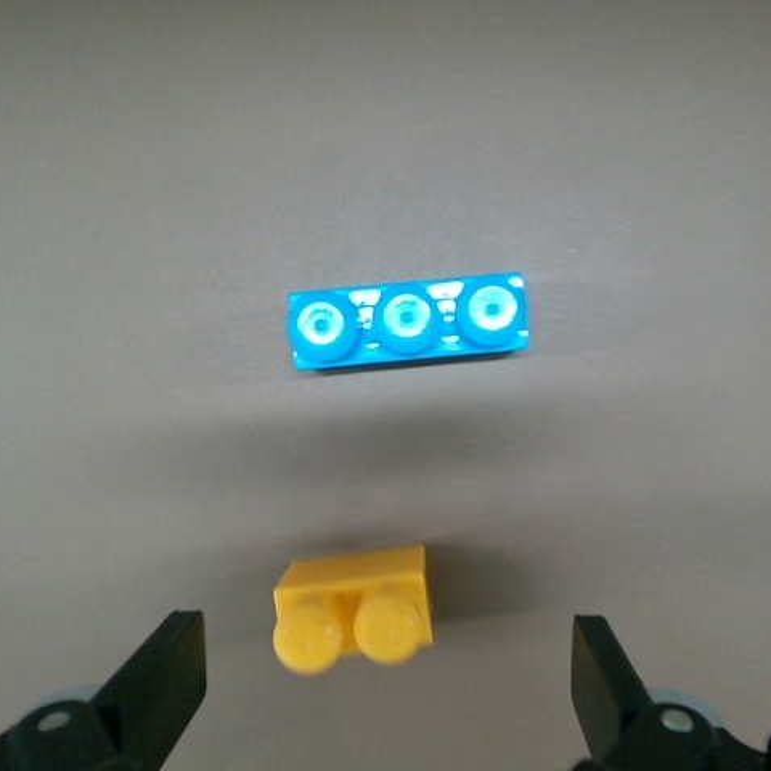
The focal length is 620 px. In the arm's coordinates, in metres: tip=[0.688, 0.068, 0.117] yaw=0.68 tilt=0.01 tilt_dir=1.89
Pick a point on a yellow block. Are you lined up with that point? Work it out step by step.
Yellow block: at (349, 603)
Going straight down, the gripper lands at: (407, 505)
Gap right in the picture ≈ -0.023 m
Gap up in the picture ≈ -0.030 m
Picture right, in the arm's axes = (cos(yaw), sin(yaw)) = (cos(0.68), sin(0.68)) = (0.778, 0.629)
Picture up, in the arm's axes = (-sin(yaw), cos(yaw)) = (-0.629, 0.778)
Move = gap right × picture right + gap up × picture up = -0.023 × (0.778, 0.629) + (-0.030) × (-0.629, 0.778) = (0.001, -0.038) m
Target = tip + move = (0.688, 0.068) + (0.001, -0.038) = (0.689, 0.030) m
Distance to move = √(0.001² + (-0.038)²) = 0.038 m
Lined up (within 0.02 m)? 0.038 ≥ 0.02, so no
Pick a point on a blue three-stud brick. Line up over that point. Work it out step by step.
Blue three-stud brick: at (466, 314)
Going straight down, the gripper lands at: (407, 505)
Gap right in the picture ≈ 0.026 m
Gap up in the picture ≈ 0.086 m
Picture right, in the arm's axes = (cos(yaw), sin(yaw)) = (cos(0.68), sin(0.68)) = (0.778, 0.629)
Picture up, in the arm's axes = (-sin(yaw), cos(yaw)) = (-0.629, 0.778)
Move = gap right × picture right + gap up × picture up = 0.026 × (0.778, 0.629) + 0.086 × (-0.629, 0.778) = (-0.034, 0.083) m
Target = tip + move = (0.688, 0.068) + (-0.034, 0.083) = (0.654, 0.151) m
Distance to move = √((-0.034)² + 0.083²) = 0.090 m
Already lined up (within 0.02 m)? 0.090 ≥ 0.02, so no
